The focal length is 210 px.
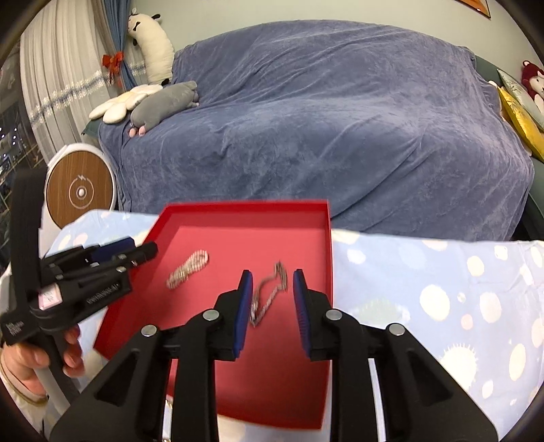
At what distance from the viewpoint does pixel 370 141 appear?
1.869 feet

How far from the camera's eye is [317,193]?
70.1 centimetres

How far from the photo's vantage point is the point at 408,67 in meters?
0.67

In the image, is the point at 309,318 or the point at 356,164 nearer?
the point at 309,318

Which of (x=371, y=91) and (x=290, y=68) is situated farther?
(x=290, y=68)

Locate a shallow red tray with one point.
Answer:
[326,238]

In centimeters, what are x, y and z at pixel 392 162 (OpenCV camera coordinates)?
(38.3, -18.5, 57.1)

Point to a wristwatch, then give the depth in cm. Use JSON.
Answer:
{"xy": [269, 292], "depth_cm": 22.6}

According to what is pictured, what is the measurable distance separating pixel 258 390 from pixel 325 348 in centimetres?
14.1

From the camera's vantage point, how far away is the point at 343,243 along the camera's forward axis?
0.26 meters

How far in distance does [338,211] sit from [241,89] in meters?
0.83

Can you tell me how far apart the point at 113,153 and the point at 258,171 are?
2.966 feet

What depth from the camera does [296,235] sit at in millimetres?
279

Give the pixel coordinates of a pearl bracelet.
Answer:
(187, 269)

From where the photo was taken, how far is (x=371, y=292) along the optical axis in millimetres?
203

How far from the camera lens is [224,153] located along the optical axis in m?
0.74

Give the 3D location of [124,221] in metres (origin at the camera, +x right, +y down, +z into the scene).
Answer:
(-0.320, 0.001, 0.373)

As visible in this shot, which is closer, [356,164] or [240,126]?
[356,164]

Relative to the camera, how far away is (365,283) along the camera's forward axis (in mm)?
212

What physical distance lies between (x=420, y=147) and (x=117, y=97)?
5.377ft
